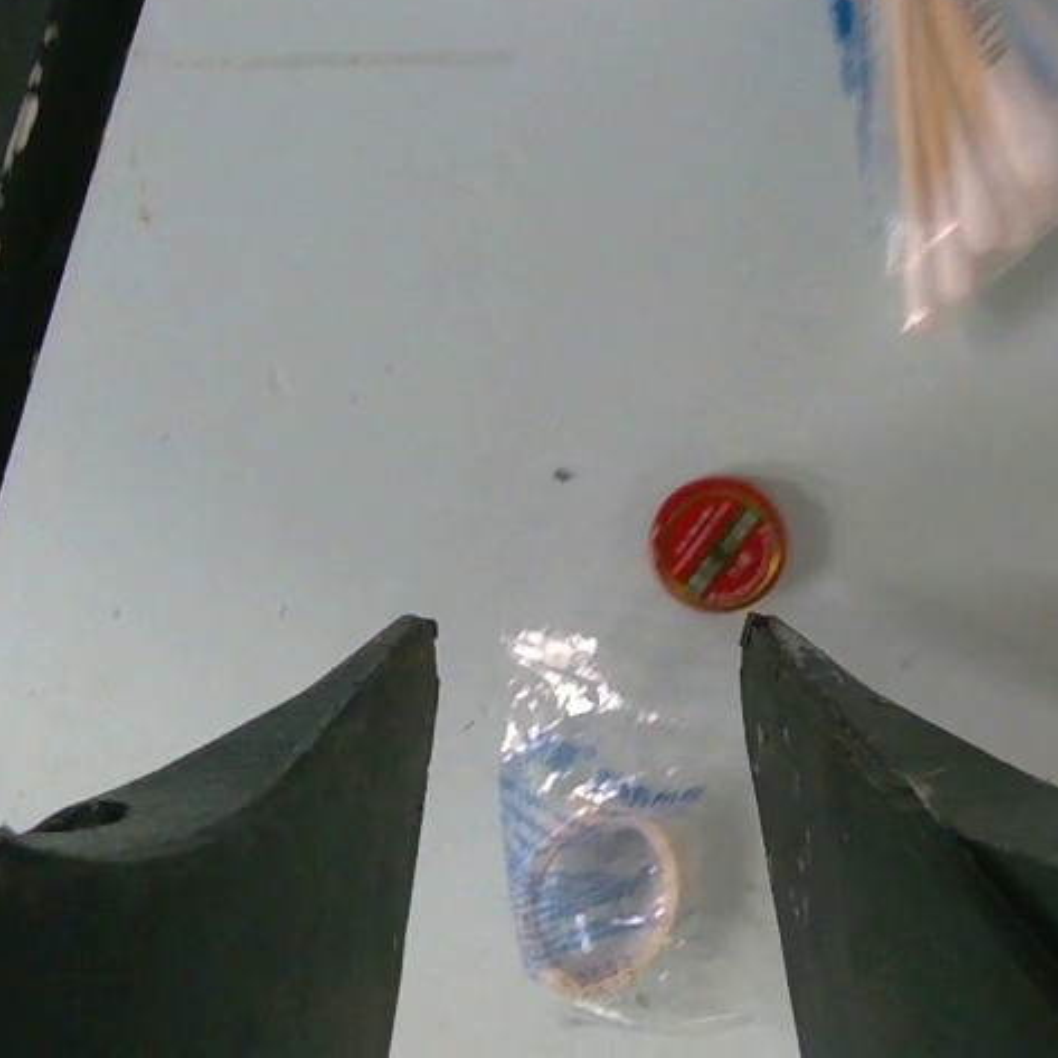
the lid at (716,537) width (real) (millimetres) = 25
